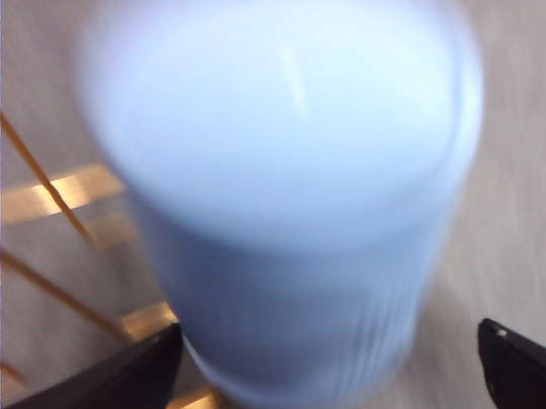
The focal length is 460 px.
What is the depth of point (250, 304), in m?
0.20
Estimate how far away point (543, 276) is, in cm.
24.3
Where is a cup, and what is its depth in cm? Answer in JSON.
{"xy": [294, 201], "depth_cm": 21.8}
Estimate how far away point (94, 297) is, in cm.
21.6
